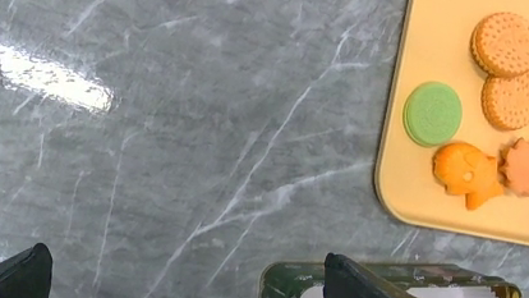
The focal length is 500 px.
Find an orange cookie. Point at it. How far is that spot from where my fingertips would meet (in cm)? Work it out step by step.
Where the fingertips would meet: at (185, 262), depth ≈ 14.9 cm
Orange cookie: at (504, 39), depth ≈ 35.8 cm
Forward = object depth - fingertip depth = 35.8 - 14.9 = 20.9 cm
Right of the fingertips ≈ 22.2 cm
Down from the fingertips ≈ -13.6 cm
Straight-line distance = √(forward² + right² + down²) = √(20.9² + 22.2² + (-13.6)²) = 33.4 cm
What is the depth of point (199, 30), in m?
0.317
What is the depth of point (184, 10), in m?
0.314
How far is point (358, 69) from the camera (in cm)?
34.9
